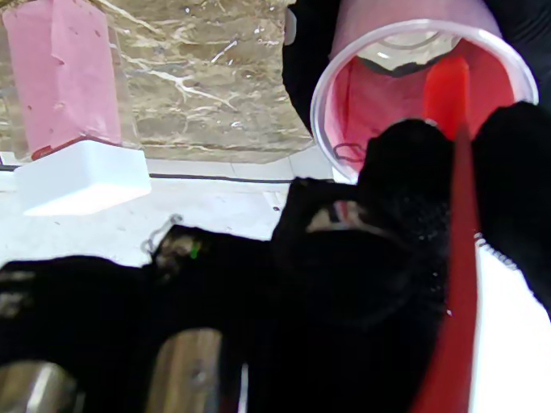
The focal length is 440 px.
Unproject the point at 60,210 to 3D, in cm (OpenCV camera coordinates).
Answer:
(-13.1, 0.2, 27.4)

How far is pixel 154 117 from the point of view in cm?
52.8

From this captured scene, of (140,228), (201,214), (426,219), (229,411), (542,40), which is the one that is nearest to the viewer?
(229,411)

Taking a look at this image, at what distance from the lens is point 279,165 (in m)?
0.967

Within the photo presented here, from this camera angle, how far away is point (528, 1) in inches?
5.00

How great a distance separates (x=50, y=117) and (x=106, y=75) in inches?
1.89

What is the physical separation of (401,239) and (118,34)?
0.336 m

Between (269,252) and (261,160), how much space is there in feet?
2.674

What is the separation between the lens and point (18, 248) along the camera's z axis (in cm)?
49.6

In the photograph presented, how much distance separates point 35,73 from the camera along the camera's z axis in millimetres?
270

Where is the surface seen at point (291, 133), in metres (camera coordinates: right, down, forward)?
(0.028, -0.125, 0.750)

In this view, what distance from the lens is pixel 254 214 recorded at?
843 millimetres

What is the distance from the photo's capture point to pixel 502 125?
0.286 feet

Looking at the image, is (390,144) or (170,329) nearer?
(170,329)

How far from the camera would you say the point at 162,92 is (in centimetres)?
46.7

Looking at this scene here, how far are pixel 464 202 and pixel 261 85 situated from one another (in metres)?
0.450

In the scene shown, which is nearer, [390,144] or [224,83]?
[390,144]
